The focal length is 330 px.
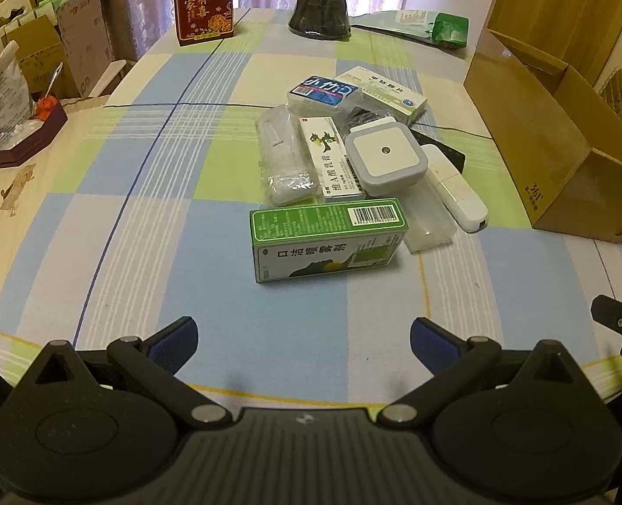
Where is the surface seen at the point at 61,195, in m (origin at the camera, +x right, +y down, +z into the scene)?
(-0.279, -0.062, 0.284)

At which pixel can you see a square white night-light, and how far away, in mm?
[385, 156], 272 mm

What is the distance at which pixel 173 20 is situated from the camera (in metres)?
1.215

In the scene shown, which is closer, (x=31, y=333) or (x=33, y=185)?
(x=31, y=333)

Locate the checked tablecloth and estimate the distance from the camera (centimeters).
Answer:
[94, 224], 26.9 centimeters

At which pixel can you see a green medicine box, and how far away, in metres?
[328,239], 0.224 metres

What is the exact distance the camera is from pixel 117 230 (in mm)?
269

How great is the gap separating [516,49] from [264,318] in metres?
0.587

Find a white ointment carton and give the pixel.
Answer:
(328, 158)

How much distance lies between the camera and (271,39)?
1.685 feet

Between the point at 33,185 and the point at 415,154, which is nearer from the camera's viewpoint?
the point at 415,154

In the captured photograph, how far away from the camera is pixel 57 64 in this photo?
70.9 cm

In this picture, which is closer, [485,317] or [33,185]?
[485,317]

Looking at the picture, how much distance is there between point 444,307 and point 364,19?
2.201 ft

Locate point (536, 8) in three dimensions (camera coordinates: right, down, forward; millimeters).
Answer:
(608, -640, 518)

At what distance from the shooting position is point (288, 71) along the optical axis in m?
0.448

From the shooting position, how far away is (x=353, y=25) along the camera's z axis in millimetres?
598

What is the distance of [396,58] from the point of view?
0.519m

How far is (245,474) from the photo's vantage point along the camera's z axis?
4.5 centimetres

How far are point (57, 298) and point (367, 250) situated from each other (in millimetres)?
271

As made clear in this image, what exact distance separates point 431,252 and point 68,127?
1039 millimetres
